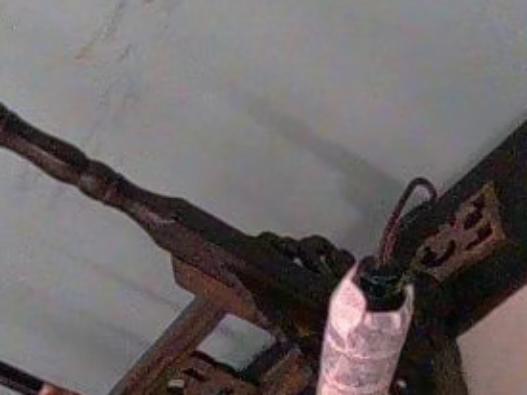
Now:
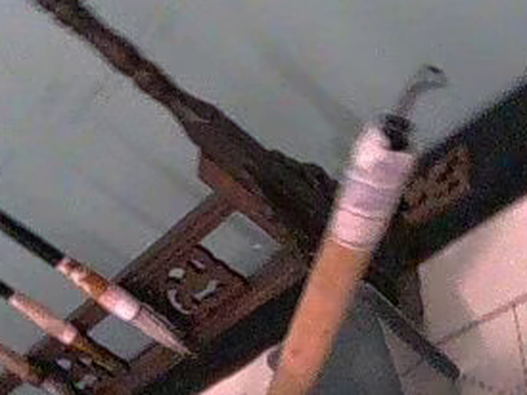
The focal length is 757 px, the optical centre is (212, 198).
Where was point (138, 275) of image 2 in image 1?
[133, 392]
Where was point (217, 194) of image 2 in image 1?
[202, 299]
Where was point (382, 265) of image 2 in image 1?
[412, 351]
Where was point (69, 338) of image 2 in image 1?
out of view
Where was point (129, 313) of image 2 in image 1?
out of view
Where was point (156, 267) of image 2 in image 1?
[150, 381]
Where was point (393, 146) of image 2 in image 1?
[378, 307]
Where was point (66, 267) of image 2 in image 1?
out of view
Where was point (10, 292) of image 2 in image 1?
out of view
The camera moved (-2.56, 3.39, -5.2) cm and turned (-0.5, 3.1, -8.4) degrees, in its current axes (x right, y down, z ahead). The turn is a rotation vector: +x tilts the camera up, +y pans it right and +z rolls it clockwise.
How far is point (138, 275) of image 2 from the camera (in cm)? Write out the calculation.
In image 1: (133, 392)
Lens distortion: small
Without the rotation = (133, 392) rotated by (0.5, -3.1, 8.4) degrees = (64, 370)
Disparity in y = 370 - 275 = 95 px
Pixels from centre = 370 - 198 = 172 px
Depth = (focal length · move down - pixels from centre · move ahead) / disparity = (757 · 3.39 - 172 · (-5.2)) / 95 = (2566.23 - (-894.4)) / 95 = 3460.63 / 95 = 36.4 cm
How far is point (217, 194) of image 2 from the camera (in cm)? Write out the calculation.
In image 1: (202, 299)
Lens distortion: small
Without the rotation = (202, 299) rotated by (0.5, -3.1, 8.4) degrees = (147, 287)
Disparity in y = 287 - 194 = 93 px
Pixels from centre = 287 - 198 = 89 px
Depth = (focal length · move down - pixels from centre · move ahead) / disparity = (757 · 3.39 - 89 · (-5.2)) / 93 = (2566.23 - (-462.8)) / 93 = 3029.03 / 93 = 32.6 cm
